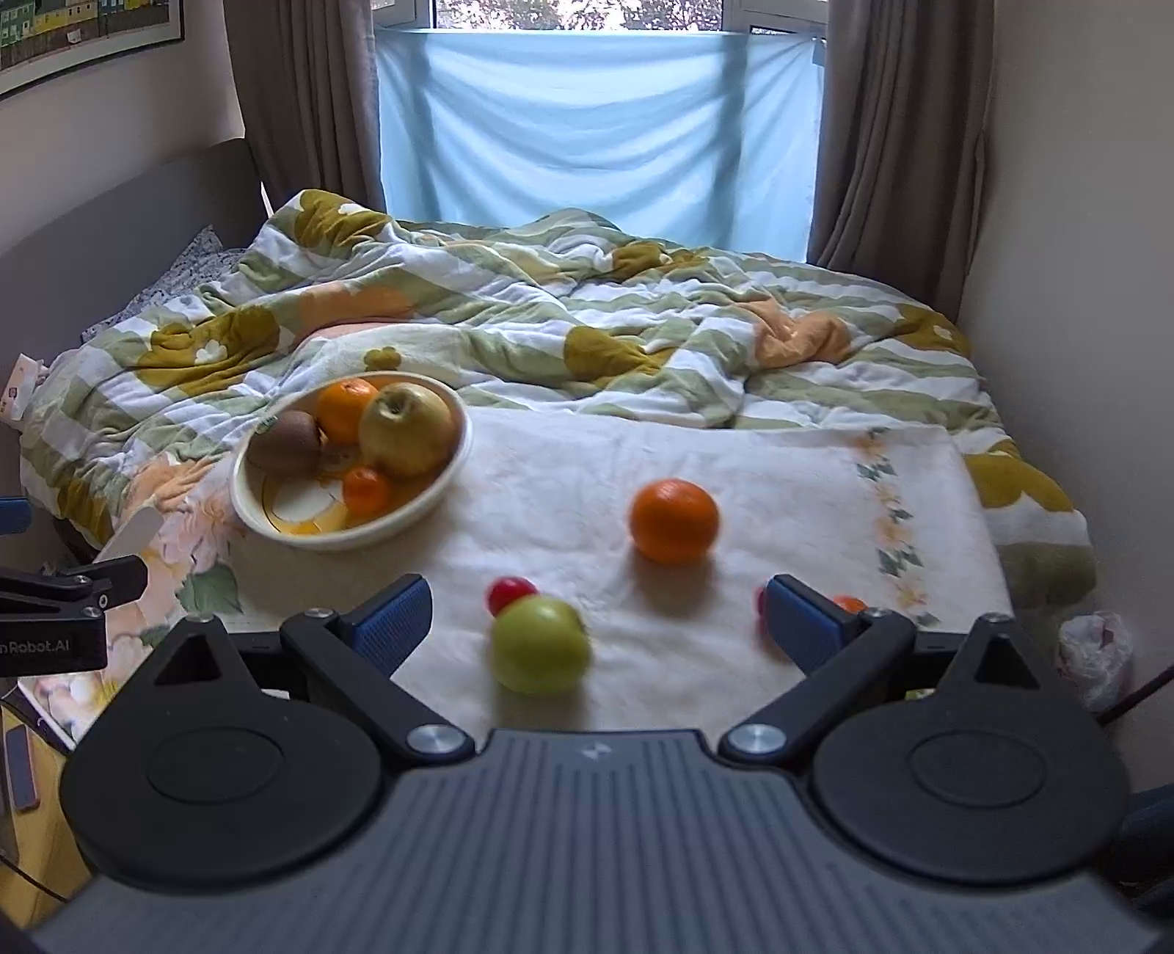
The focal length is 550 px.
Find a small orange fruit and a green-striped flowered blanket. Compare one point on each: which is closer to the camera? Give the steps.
Small orange fruit: pixel (674, 521), depth: about 32.2 cm
Green-striped flowered blanket: pixel (560, 312), depth: about 88.7 cm
Comparison: 32.2 < 88.7
Closer: small orange fruit
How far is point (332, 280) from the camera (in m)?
0.999
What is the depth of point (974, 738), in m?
0.047
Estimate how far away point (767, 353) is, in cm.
85.8
